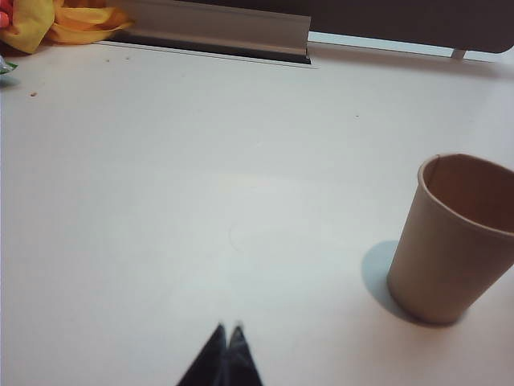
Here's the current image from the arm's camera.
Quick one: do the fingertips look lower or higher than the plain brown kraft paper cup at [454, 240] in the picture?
The fingertips are lower in the picture.
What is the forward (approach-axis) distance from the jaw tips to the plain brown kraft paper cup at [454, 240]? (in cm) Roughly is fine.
9cm or so.
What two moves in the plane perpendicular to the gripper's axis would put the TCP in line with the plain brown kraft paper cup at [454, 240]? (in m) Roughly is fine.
It's 0.11m right and 0.04m down.
